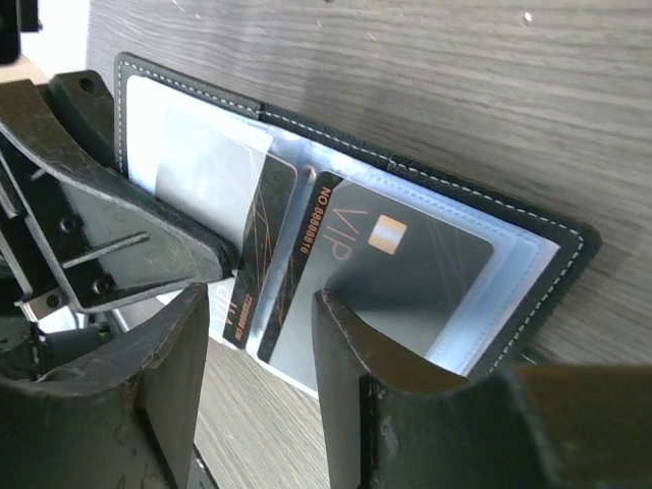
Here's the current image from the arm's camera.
> Measure the sideways offset of the black cover at column 558, row 228 from the jaws.
3.0 in to the right
